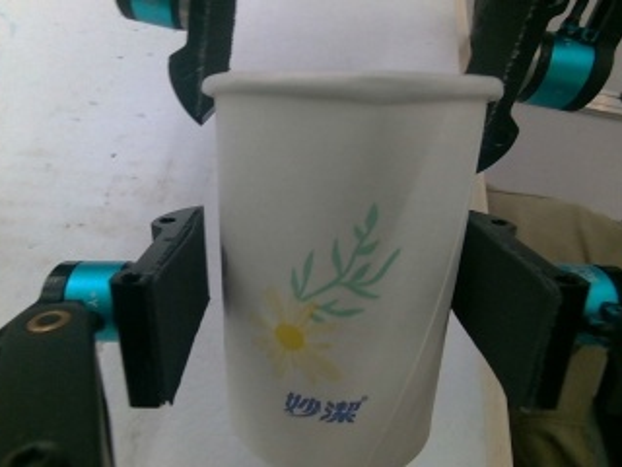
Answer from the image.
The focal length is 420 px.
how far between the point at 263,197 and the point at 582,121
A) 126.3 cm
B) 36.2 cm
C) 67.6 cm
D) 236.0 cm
A
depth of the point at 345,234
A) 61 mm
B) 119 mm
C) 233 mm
A
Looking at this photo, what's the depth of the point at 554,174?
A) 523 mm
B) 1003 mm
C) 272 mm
B
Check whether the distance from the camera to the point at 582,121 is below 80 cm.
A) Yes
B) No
B
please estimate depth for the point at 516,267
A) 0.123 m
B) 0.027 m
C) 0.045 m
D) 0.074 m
D
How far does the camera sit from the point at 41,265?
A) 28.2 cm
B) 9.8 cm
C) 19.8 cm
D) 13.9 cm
C
